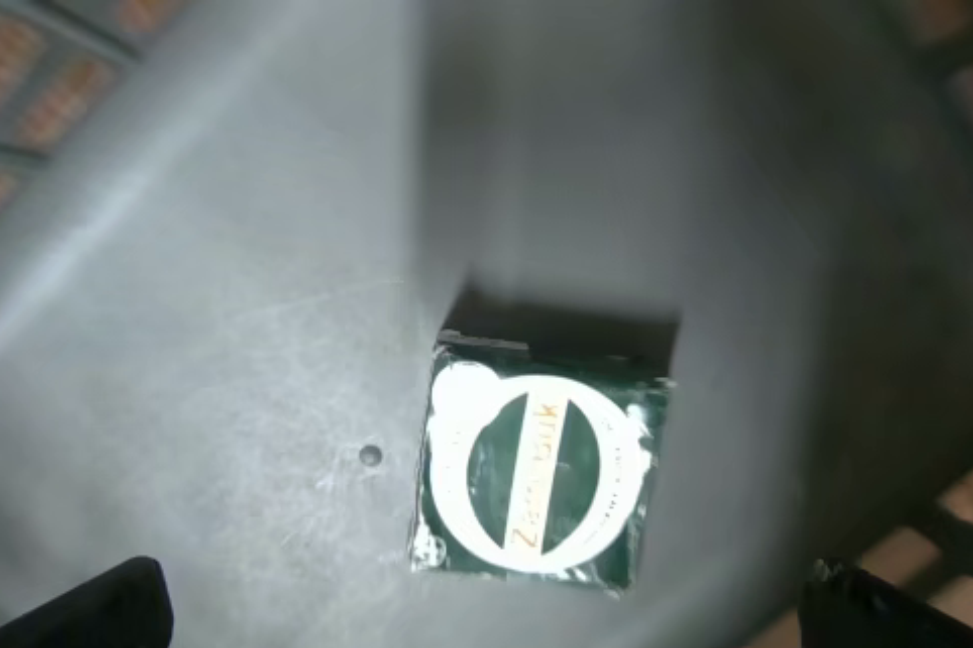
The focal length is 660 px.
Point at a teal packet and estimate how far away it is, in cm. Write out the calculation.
Location: (544, 424)
Edge pixels: (422, 449), (648, 484)
Size in the image = sqrt((648 - 422)^2 + (484 - 449)^2) = 229 px
Actual size ≈ 6.0 cm
Depth = focal length * actual size / size in the image = 660 * 6.0 / 229 = 17.3 cm
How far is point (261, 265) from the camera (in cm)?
18.4
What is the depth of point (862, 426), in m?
0.195
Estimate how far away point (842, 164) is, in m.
0.178
